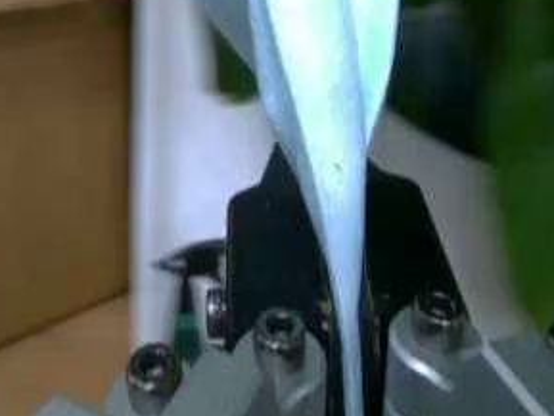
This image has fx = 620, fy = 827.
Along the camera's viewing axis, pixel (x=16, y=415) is 832 mm out.
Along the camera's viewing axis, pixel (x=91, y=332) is 955 mm out.
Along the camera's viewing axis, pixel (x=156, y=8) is 728 mm out.
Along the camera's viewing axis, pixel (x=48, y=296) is 936 mm out.
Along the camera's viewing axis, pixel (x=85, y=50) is 847 mm out.
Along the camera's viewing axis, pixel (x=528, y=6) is 334 mm out.
